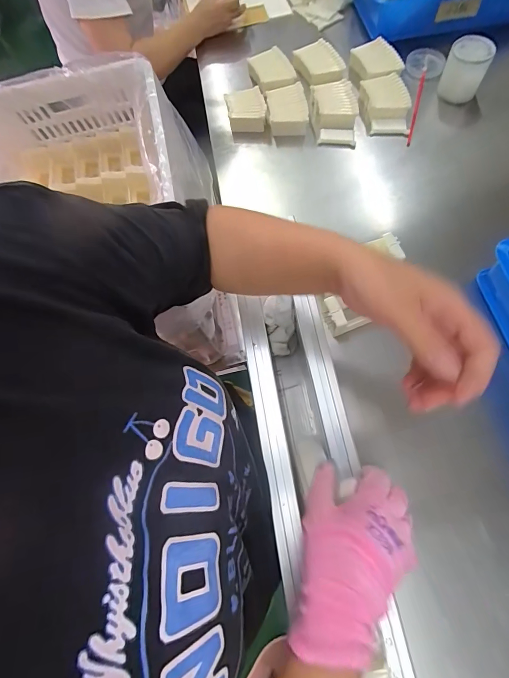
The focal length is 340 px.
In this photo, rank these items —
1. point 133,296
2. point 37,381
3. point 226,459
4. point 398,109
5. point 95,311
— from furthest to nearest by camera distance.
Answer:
point 398,109 → point 226,459 → point 133,296 → point 95,311 → point 37,381

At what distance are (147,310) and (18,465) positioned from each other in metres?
0.121

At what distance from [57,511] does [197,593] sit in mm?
103

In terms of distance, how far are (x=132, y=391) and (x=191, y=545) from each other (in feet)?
0.344

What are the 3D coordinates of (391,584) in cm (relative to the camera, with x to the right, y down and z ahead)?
(10.8, 18.8, 28.5)

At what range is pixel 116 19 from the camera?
70.8cm

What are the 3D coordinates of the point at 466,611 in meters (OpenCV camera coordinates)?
(0.267, 0.335, 0.455)

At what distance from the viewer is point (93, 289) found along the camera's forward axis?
0.212 m

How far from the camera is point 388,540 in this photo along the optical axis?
0.283 metres

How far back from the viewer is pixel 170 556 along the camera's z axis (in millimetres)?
226

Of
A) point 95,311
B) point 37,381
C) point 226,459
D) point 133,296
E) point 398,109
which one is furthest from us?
point 398,109

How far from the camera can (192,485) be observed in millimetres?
250

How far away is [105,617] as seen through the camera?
0.195 meters

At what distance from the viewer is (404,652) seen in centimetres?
42.3

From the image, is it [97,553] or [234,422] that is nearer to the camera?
[97,553]

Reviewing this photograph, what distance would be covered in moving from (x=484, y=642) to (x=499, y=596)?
0.053 meters

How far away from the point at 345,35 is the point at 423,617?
125.2 cm

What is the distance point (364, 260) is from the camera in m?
0.230

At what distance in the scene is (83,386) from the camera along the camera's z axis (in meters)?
0.201

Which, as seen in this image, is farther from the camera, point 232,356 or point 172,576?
point 232,356

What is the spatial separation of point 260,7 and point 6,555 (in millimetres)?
1277

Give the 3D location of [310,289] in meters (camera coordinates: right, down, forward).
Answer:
(0.049, -0.045, 0.295)

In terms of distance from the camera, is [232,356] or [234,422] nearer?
[234,422]
